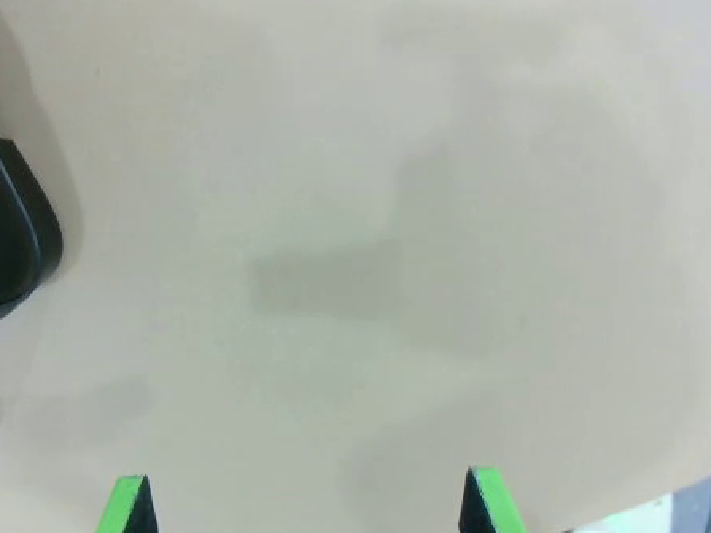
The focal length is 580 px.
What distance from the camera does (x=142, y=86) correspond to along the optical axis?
10.07 inches

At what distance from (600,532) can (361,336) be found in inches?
13.81

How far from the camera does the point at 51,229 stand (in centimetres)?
25.6

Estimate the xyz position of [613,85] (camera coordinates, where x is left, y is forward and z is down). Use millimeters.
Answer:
(-128, 260, -91)

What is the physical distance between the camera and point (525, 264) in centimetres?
28.2

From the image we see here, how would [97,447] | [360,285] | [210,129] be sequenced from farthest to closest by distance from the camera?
1. [97,447]
2. [360,285]
3. [210,129]

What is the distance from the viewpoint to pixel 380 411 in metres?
0.301

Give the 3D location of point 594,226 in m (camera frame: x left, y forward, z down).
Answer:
(-0.121, 0.277, -0.022)

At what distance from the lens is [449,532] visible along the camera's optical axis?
323 mm

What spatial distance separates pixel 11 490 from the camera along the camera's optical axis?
314 millimetres

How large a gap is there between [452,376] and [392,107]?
0.457ft

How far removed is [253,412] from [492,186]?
170 millimetres

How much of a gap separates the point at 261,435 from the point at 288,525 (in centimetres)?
6.6

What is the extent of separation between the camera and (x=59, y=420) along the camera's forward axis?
0.986 feet

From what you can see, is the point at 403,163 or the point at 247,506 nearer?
the point at 403,163

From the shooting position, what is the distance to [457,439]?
30.7cm

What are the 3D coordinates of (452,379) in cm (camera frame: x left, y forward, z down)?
(-5.1, 29.7, 5.8)

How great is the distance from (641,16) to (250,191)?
217 mm

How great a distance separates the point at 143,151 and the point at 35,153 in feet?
0.200

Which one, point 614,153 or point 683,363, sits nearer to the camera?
point 614,153

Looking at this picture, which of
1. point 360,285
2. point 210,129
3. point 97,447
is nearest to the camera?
point 210,129

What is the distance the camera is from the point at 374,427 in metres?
0.303

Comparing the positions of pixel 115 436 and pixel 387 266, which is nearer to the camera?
pixel 387 266
